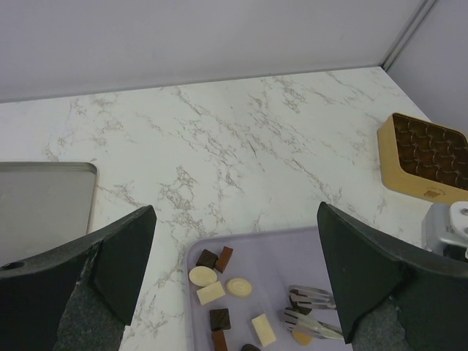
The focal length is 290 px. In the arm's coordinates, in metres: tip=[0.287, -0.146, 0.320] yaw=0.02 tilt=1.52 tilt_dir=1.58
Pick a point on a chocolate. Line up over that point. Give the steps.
Chocolate: pixel (220, 322)
Spot straight below the gripper: (199, 321)
Error right in the picture ≈ 0.027 m
Error up in the picture ≈ -0.002 m
Picture right, in the arm's axes = (cos(yaw), sin(yaw)) = (cos(0.02), sin(0.02)) = (1.000, 0.020)
Picture up, in the arm's axes = (-sin(yaw), cos(yaw)) = (-0.020, 1.000)
Move = error right × picture right + error up × picture up = 0.027 × (1.000, 0.020) + (-0.002) × (-0.020, 1.000) = (0.027, -0.001) m
Goal = tip + move = (0.287, -0.146) + (0.027, -0.001) = (0.314, -0.147) m
Length of the move = √(0.027² + (-0.001)²) = 0.027 m
Lined up to begin with (within 0.02 m)? 0.027 ≥ 0.02, so no
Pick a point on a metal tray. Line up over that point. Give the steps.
Metal tray: pixel (46, 197)
Spot straight below the gripper: (199, 321)
Error right in the picture ≈ -0.257 m
Error up in the picture ≈ 0.171 m
Picture right, in the arm's axes = (cos(yaw), sin(yaw)) = (cos(0.02), sin(0.02)) = (1.000, 0.020)
Picture up, in the arm's axes = (-sin(yaw), cos(yaw)) = (-0.020, 1.000)
Move = error right × picture right + error up × picture up = -0.257 × (1.000, 0.020) + 0.171 × (-0.020, 1.000) = (-0.260, 0.166) m
Goal = tip + move = (0.287, -0.146) + (-0.260, 0.166) = (0.027, 0.020) m
Length of the move = √((-0.260)² + 0.166²) = 0.308 m
Lined up to begin with (within 0.02 m)? 0.308 ≥ 0.02, so no
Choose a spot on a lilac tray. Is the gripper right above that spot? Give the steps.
Lilac tray: pixel (275, 259)
Spot straight below the gripper: (199, 321)
Error right in the picture ≈ 0.113 m
Error up in the picture ≈ 0.093 m
Picture right, in the arm's axes = (cos(yaw), sin(yaw)) = (cos(0.02), sin(0.02)) = (1.000, 0.020)
Picture up, in the arm's axes = (-sin(yaw), cos(yaw)) = (-0.020, 1.000)
Move = error right × picture right + error up × picture up = 0.113 × (1.000, 0.020) + 0.093 × (-0.020, 1.000) = (0.111, 0.095) m
Goal = tip + move = (0.287, -0.146) + (0.111, 0.095) = (0.398, -0.051) m
Length of the move = √(0.111² + 0.095²) = 0.146 m
Lined up (within 0.02 m)? 0.146 ≥ 0.02, so no
